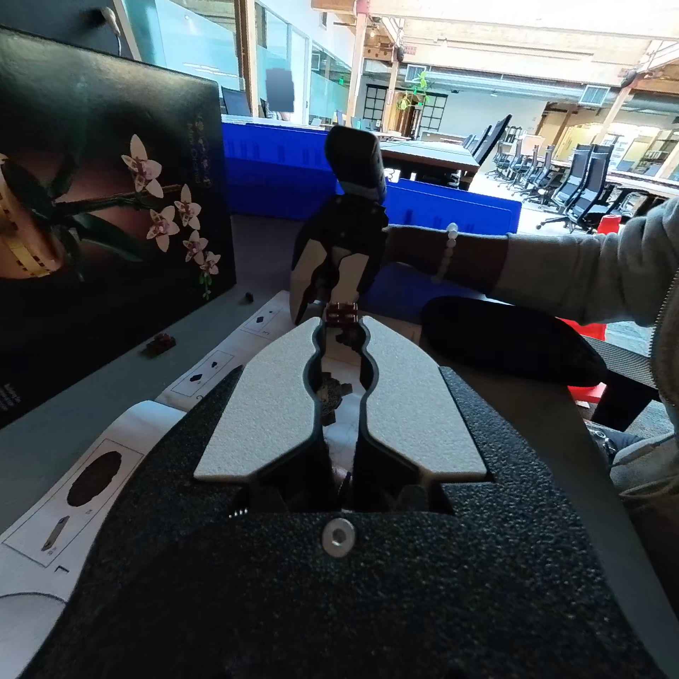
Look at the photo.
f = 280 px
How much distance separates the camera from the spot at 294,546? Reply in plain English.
Relative to the camera, the spot at 294,546 sits at a depth of 0.048m.
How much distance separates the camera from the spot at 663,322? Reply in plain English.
Relative to the camera, the spot at 663,322 sits at a depth of 0.212m.
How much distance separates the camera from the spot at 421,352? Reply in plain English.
Relative to the camera, the spot at 421,352 sits at a depth of 0.102m.
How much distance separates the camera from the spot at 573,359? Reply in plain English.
Relative to the camera, the spot at 573,359 sits at a depth of 0.281m.
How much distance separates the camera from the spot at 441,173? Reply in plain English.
Relative to the camera, the spot at 441,173 sits at a depth of 1.767m.
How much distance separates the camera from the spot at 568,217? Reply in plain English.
Relative to the camera, the spot at 568,217 sits at a depth of 3.348m.
